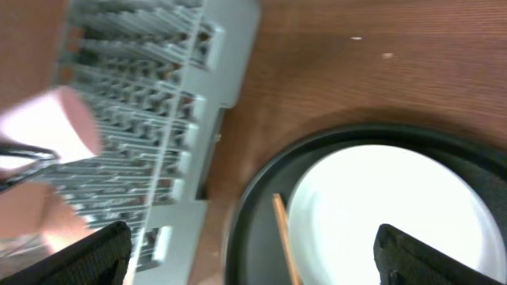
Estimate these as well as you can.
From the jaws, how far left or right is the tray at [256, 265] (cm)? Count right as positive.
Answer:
0.6
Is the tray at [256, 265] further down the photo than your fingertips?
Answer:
yes
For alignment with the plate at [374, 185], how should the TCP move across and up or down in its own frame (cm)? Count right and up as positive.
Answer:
(12.8, -8.3)
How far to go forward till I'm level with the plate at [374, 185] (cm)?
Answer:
15.5
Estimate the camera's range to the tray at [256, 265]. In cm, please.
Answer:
34.4
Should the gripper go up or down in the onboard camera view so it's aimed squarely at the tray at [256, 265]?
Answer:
down
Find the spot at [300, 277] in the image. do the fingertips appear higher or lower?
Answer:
higher
